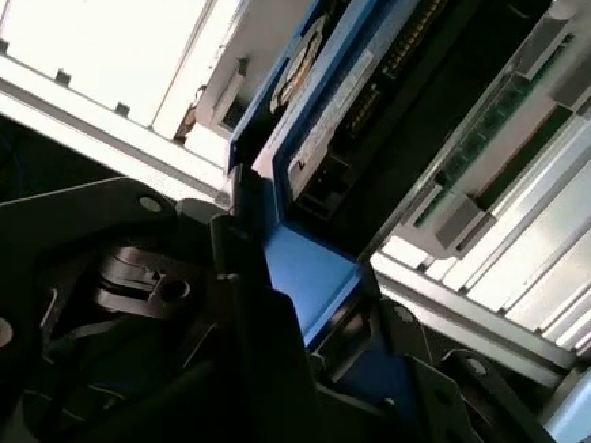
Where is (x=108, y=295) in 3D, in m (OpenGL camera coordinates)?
(-0.036, -0.014, -0.100)

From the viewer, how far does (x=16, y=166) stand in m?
1.20

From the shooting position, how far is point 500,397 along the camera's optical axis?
0.371 feet

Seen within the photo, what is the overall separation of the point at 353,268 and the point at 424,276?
29.4 cm

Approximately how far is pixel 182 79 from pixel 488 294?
0.28m

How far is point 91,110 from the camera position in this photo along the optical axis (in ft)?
1.11

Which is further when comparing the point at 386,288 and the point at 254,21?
the point at 386,288

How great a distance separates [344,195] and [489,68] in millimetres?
41

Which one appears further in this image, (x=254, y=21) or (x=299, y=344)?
(x=254, y=21)

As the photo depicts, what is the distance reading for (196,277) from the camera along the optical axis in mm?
109

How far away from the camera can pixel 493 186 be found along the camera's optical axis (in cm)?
36.7

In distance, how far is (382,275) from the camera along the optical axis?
0.41m

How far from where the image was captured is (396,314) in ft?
0.41

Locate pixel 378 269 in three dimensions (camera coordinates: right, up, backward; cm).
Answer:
(6.1, -3.6, -40.6)

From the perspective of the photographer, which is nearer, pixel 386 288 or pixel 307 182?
pixel 307 182

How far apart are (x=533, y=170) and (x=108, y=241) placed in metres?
0.35

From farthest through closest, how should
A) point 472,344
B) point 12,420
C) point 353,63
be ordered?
point 472,344, point 353,63, point 12,420

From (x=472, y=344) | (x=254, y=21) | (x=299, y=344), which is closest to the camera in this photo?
(x=299, y=344)

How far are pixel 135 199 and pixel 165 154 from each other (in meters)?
0.26

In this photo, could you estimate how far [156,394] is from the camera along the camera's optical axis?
2.92 inches

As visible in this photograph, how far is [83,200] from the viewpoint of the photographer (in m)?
0.10

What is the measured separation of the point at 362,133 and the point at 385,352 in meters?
0.05

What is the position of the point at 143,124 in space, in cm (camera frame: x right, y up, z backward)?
(-9.9, 6.3, -34.5)
